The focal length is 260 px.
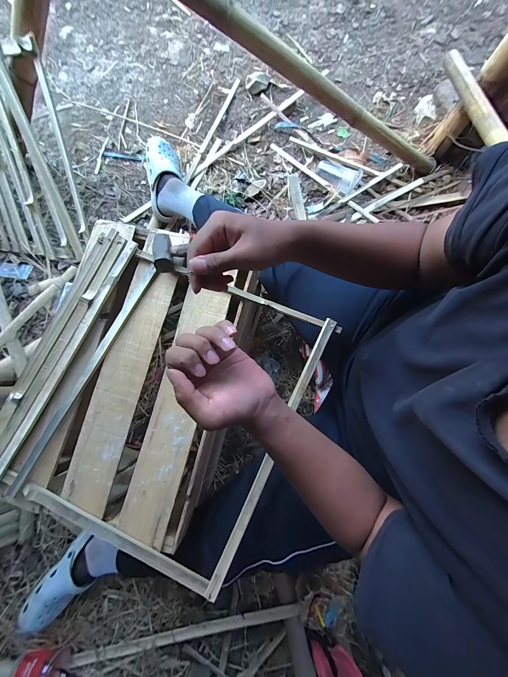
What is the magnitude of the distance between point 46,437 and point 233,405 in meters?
0.450

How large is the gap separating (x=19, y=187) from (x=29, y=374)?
0.622m

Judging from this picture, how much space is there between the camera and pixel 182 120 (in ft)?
3.227

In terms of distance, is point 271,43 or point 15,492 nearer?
point 15,492

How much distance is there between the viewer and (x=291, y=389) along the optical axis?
775mm

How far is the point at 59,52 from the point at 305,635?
2175 mm

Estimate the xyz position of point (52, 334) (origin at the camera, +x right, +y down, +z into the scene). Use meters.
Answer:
(-0.398, -0.008, 0.504)

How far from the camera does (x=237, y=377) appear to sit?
286 millimetres

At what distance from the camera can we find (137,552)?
0.444 m

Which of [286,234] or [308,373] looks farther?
[308,373]

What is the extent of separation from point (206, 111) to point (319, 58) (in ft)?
1.628

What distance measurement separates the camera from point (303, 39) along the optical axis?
1.003 meters

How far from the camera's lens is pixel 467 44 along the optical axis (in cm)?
96.7

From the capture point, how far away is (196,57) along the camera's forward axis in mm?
1019

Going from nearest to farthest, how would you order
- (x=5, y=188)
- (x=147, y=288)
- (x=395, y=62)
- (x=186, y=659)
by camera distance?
(x=147, y=288), (x=186, y=659), (x=5, y=188), (x=395, y=62)

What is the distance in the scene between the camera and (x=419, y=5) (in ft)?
3.241

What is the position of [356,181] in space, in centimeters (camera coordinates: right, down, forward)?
(35.3, -54.3, 87.9)

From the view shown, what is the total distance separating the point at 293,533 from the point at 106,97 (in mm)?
1542

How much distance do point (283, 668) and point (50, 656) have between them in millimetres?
615

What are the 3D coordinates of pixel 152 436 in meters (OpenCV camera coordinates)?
(-0.191, 0.184, 0.480)

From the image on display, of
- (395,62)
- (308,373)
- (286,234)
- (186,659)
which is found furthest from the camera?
(395,62)

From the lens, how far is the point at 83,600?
0.699 metres

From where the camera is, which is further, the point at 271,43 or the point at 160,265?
the point at 271,43
